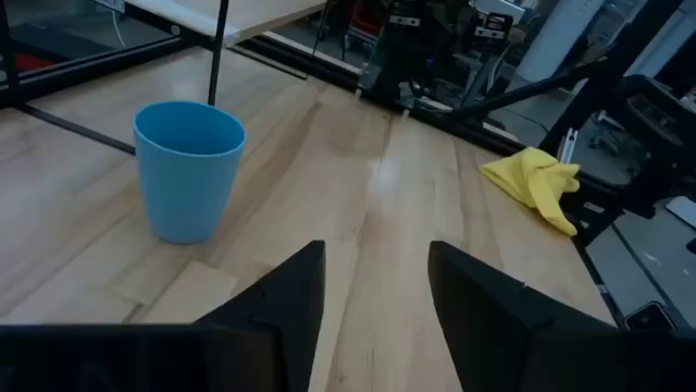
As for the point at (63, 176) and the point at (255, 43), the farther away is the point at (255, 43).
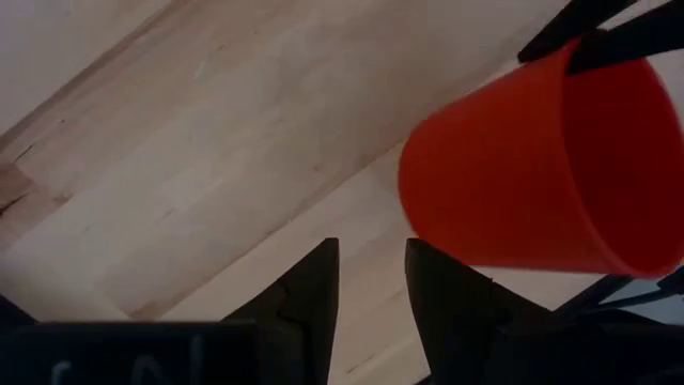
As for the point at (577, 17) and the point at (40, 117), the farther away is the point at (40, 117).
